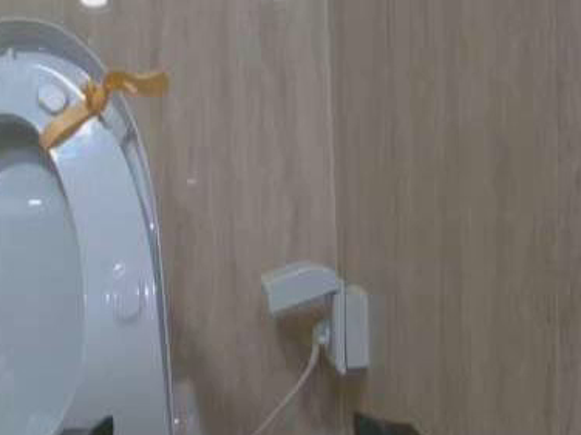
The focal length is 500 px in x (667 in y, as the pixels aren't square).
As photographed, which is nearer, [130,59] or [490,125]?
[490,125]

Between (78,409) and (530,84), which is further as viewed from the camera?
(78,409)

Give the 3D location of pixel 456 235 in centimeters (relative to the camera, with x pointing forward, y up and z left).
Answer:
(53.9, -1.5, -16.8)

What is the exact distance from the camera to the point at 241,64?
34.22 inches

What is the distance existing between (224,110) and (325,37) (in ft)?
0.65

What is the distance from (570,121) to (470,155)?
133 mm

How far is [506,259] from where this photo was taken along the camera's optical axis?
457mm

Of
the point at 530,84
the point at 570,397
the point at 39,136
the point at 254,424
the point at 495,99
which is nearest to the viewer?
the point at 570,397

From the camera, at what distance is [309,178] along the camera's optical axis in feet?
2.83

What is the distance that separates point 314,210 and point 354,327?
0.18 metres

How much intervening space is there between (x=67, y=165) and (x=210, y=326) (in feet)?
1.15

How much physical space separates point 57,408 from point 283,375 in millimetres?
391

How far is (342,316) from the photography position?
0.74 metres

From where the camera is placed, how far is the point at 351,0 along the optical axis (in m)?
0.86

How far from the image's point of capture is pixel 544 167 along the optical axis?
407 mm

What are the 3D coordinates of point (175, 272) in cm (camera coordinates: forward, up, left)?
(81.5, -6.8, 19.4)

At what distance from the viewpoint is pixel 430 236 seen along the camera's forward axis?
0.60 meters

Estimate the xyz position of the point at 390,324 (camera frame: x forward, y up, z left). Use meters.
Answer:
(0.717, -0.114, -0.137)

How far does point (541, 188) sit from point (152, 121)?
610 millimetres

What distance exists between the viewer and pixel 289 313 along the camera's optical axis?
829 mm

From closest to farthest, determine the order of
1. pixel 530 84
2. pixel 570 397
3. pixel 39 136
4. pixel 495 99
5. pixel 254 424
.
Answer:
pixel 570 397 < pixel 530 84 < pixel 495 99 < pixel 39 136 < pixel 254 424

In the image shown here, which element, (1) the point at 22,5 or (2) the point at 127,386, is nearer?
(2) the point at 127,386

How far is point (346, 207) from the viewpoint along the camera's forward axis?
863 mm
